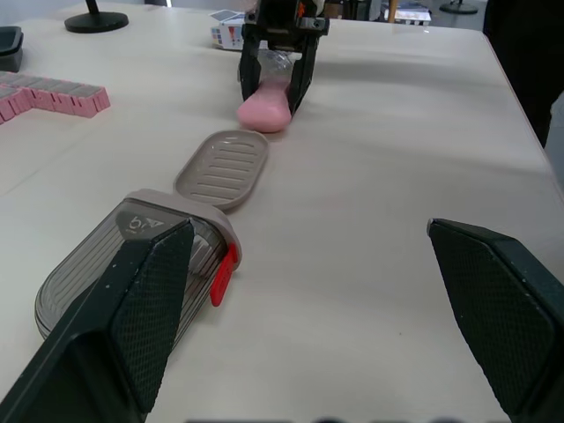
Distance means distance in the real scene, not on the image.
| distance between point (290, 114) and point (37, 196) | 21cm. |
| greater camera distance (point (116, 122), point (201, 276)) | Point (116, 122). |
| point (290, 114) range from camera | 31cm. |
| real distance point (201, 276) to point (175, 302) | 8cm. |
| nearest pick (point (86, 18), point (37, 196)) | Point (37, 196). |
